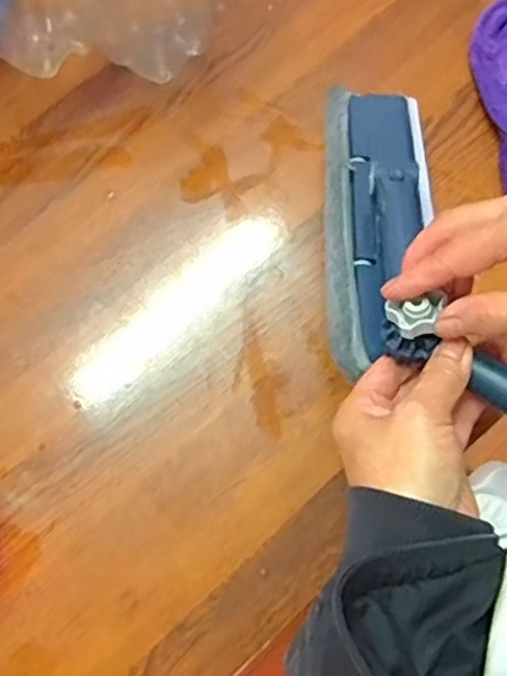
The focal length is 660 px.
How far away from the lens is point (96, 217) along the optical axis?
0.565 meters

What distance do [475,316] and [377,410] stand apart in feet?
0.225

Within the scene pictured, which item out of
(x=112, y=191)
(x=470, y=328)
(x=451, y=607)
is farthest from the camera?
(x=112, y=191)

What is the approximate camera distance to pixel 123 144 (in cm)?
57.8

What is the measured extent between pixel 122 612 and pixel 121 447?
0.114m

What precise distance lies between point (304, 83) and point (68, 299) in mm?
287

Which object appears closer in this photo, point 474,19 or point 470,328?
point 470,328

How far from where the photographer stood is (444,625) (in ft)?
0.873

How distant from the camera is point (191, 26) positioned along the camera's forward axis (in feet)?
1.952

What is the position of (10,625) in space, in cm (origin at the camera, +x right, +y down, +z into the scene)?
(-17.6, 20.4, 50.6)

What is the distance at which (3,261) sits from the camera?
1.825 ft

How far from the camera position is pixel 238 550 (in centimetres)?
51.2

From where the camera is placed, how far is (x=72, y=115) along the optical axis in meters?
0.585

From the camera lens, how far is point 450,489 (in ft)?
0.981

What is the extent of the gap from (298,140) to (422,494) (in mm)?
371

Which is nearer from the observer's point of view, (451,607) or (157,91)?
(451,607)

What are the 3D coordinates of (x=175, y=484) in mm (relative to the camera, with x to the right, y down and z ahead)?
(-60, 108, 521)

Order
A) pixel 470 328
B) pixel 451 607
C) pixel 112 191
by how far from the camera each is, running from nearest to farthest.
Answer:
pixel 451 607 < pixel 470 328 < pixel 112 191

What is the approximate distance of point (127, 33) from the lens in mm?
603

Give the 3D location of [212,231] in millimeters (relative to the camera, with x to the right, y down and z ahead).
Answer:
(-36, -94, 561)

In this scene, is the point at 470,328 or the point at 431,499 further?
the point at 470,328

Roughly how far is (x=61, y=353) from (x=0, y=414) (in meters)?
0.067

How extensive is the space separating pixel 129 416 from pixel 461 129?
0.378 metres
